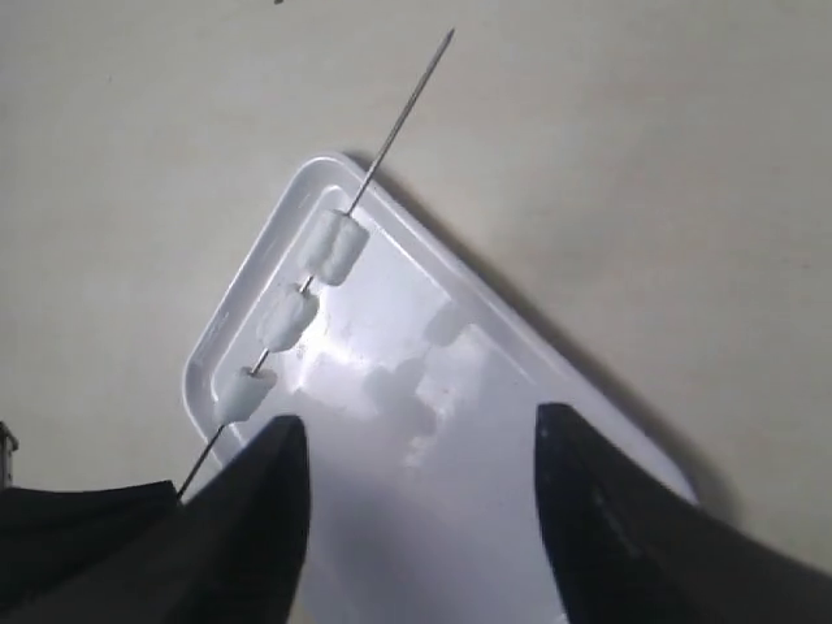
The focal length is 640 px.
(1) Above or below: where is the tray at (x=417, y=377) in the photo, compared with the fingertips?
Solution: Above.
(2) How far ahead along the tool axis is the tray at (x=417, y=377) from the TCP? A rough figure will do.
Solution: 0.17 metres.
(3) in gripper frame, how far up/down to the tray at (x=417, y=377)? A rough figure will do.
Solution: Down 0.07 metres.
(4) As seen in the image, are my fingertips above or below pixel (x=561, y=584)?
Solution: Above.
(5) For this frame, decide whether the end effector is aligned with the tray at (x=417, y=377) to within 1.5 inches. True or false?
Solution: False.
